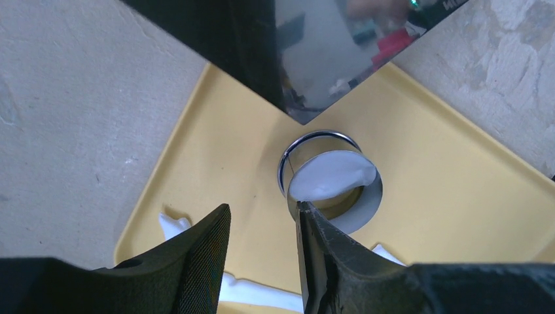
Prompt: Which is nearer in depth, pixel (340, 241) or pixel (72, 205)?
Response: Pixel (340, 241)

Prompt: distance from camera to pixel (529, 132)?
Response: About 20.0 centimetres

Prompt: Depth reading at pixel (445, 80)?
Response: About 18.1 centimetres

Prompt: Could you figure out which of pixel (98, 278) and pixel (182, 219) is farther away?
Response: Pixel (182, 219)

